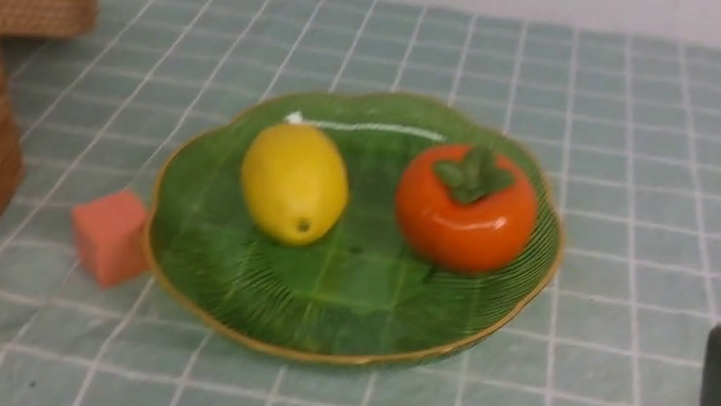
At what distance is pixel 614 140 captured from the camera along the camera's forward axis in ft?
2.162

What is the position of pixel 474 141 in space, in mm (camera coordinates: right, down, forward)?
(79, -43, 599)

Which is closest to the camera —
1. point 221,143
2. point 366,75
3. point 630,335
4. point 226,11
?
point 630,335

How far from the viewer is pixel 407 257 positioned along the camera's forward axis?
55.6 centimetres

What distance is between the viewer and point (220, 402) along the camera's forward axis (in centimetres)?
46.5

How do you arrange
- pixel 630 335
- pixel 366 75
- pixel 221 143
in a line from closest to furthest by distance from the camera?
1. pixel 630 335
2. pixel 221 143
3. pixel 366 75

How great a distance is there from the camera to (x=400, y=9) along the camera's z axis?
0.812 metres

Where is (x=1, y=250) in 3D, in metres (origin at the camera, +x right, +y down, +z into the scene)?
(-0.217, 0.028, 0.550)

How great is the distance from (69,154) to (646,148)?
0.420 meters

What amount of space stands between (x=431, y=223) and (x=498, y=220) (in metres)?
0.039

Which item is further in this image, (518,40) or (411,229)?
(518,40)

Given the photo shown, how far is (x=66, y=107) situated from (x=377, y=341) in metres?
0.324

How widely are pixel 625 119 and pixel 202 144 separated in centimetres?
33.1

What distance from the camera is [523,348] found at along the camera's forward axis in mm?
500

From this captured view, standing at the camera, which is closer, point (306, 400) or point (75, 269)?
point (306, 400)

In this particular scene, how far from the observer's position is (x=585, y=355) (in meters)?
0.497

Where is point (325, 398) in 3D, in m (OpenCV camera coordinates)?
(-0.018, 0.103, 0.468)

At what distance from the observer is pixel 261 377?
476 millimetres

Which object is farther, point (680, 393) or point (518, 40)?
point (518, 40)

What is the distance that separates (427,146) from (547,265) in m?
0.143

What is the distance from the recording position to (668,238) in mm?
576

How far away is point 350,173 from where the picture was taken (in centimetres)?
61.4

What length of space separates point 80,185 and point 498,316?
0.968ft
